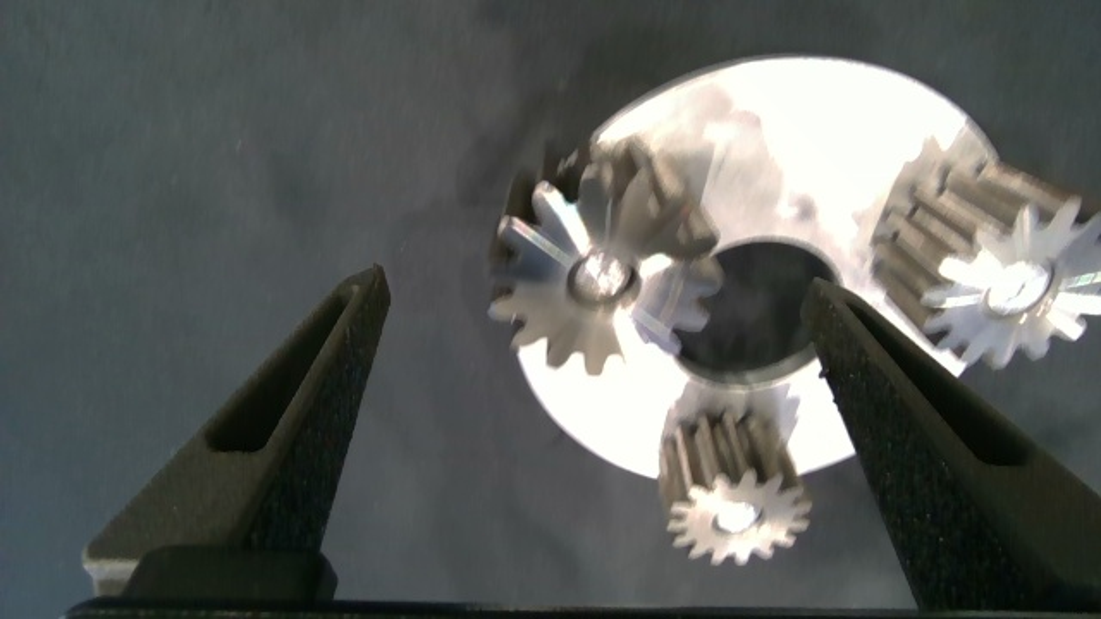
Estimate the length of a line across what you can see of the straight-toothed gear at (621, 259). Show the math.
Physical size ≈ 4.5 cm
Edge pixels: (515, 319), (701, 215)
Size in pixels = √((701 - 515)² + (319 - 215)²) = 213 px
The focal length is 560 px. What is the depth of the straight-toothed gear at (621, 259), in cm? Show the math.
Depth = focal length · physical size / size in pixels = 560 · 4.5 / 213 = 11.8 cm
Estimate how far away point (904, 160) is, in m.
0.132
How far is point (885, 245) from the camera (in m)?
0.141
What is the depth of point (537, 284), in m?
0.119
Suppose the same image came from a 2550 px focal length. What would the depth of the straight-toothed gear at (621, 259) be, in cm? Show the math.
Depth = focal length · physical size / size in pixels = 2550 · 4.5 / 213 = 53.9 cm
